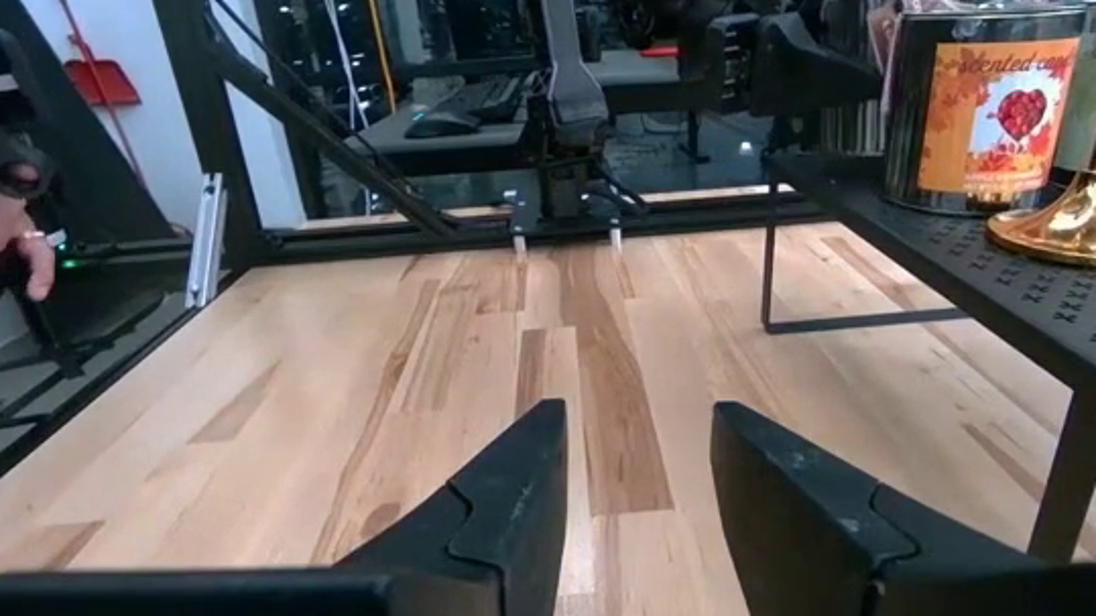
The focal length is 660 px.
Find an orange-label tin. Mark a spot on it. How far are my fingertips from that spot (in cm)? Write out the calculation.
Where the fingertips would meet: pixel (642, 426), depth ≈ 10.9 cm
Orange-label tin: pixel (997, 98), depth ≈ 30.3 cm
Forward = object depth - fingertip depth = 30.3 - 10.9 = 19.4 cm
Right of the fingertips ≈ 18.3 cm
Down from the fingertips ≈ -11.8 cm
Total distance = √(forward² + right² + down²) = √(19.4² + 18.3² + (-11.8)²) = 29.2 cm
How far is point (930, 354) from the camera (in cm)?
48.2
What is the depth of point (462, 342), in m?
0.55
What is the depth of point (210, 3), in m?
0.68
